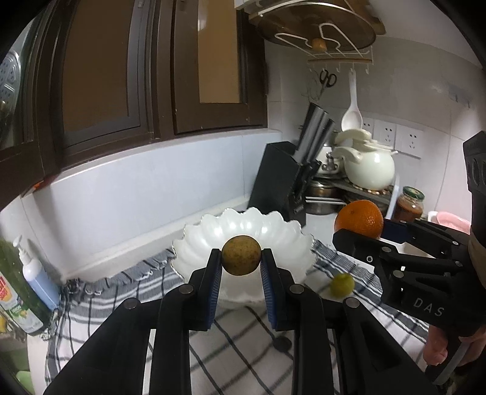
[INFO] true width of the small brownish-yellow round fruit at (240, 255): 0.025 m
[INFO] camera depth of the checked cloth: 0.270 m
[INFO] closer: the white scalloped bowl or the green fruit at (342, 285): the green fruit
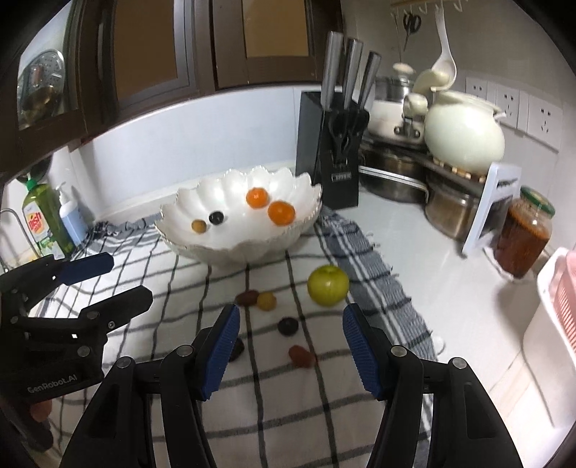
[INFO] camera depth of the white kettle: 0.223 m
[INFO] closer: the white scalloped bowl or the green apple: the green apple
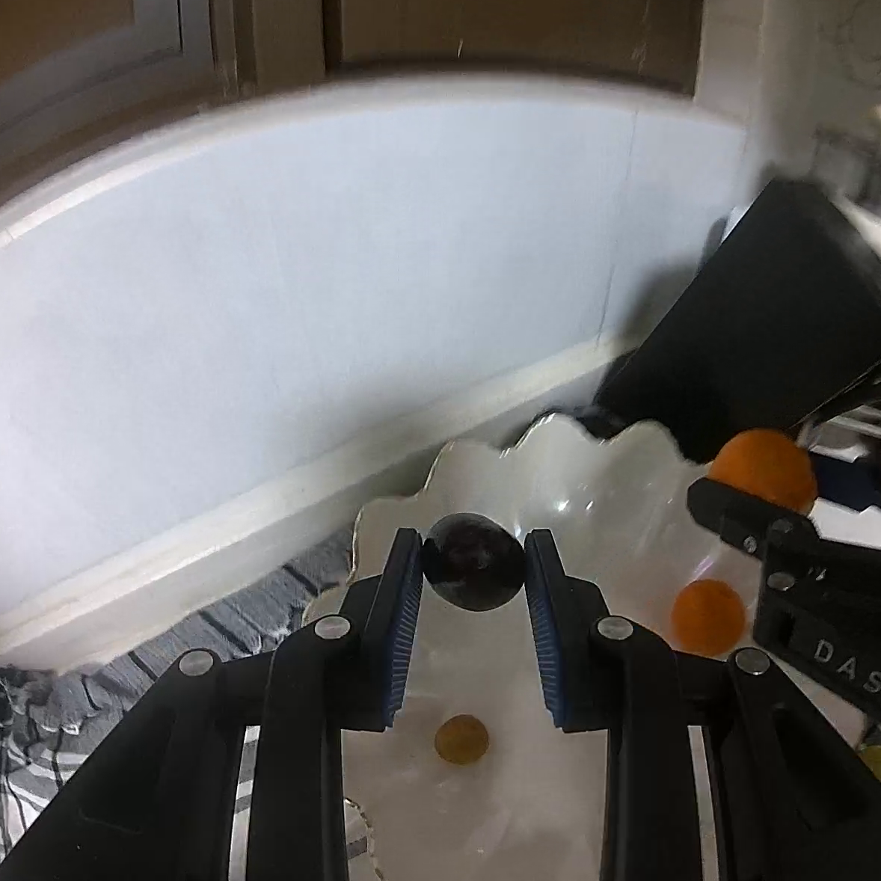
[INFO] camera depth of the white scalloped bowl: 0.274 m
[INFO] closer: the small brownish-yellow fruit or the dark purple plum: the dark purple plum
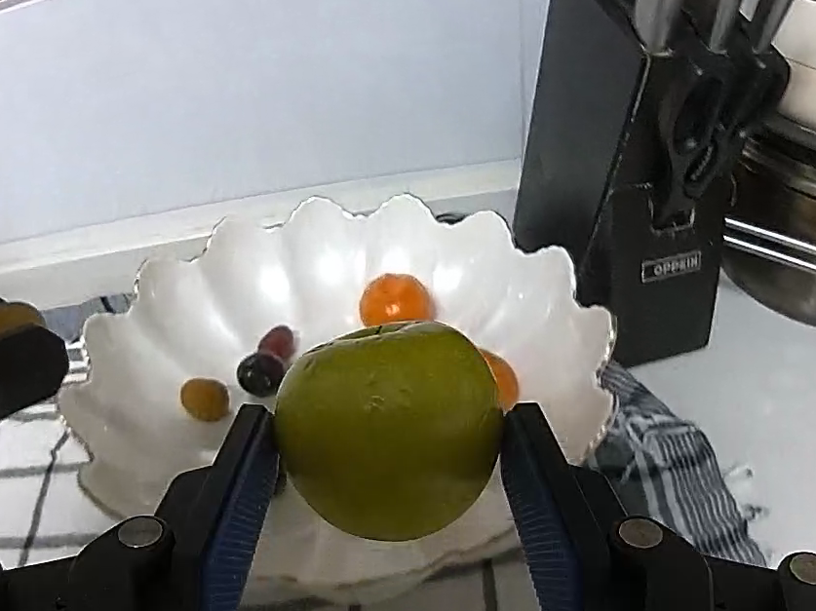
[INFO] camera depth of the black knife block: 0.300 m
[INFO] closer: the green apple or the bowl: the green apple
